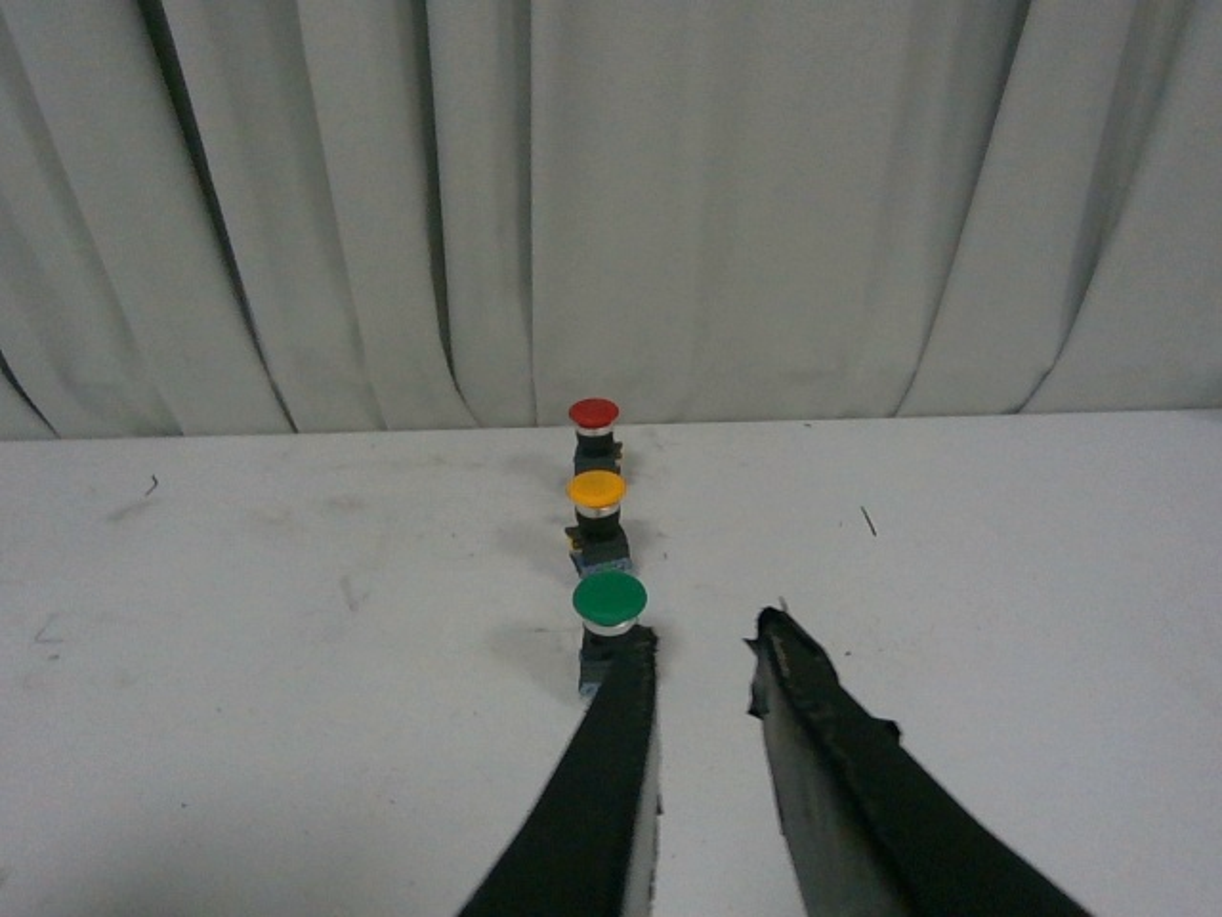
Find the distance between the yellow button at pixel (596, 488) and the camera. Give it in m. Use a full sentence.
The yellow button at pixel (596, 488) is at a depth of 0.476m.
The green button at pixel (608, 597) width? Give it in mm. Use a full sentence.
The estimated width of the green button at pixel (608, 597) is 37mm.
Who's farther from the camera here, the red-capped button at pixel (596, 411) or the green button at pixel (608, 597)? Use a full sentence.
Of the red-capped button at pixel (596, 411) and the green button at pixel (608, 597), the more remote from the camera is the red-capped button.
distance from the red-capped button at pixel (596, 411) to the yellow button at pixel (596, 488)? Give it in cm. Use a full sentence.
The segment joining the red-capped button at pixel (596, 411) and the yellow button at pixel (596, 488) has a length of 11.1cm.
